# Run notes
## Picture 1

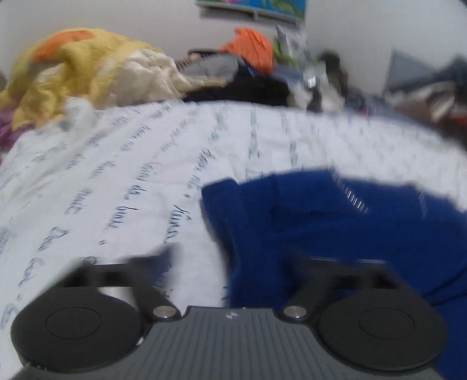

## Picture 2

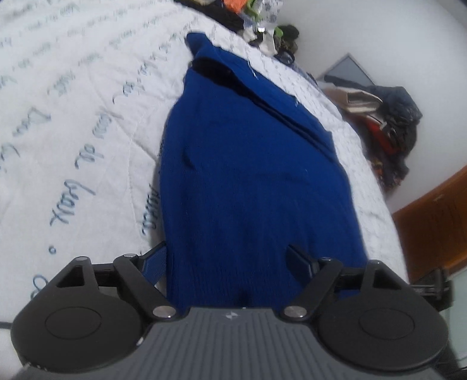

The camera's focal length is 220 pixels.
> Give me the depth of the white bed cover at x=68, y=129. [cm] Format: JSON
{"answer_cm": 14.2}
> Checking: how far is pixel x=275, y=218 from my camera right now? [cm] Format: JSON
{"answer_cm": 24.6}
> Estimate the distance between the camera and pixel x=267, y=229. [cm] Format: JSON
{"answer_cm": 22.7}
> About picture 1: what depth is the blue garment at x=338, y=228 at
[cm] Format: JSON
{"answer_cm": 22.0}
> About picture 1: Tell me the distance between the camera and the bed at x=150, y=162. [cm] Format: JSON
{"answer_cm": 29.9}
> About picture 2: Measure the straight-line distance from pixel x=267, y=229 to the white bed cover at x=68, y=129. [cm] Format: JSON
{"answer_cm": 21.0}
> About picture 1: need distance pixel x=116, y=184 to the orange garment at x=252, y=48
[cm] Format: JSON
{"answer_cm": 124.0}
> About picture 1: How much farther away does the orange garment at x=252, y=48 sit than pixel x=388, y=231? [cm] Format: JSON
{"answer_cm": 91.2}
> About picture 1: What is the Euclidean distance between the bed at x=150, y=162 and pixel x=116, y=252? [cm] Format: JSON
{"answer_cm": 15.4}
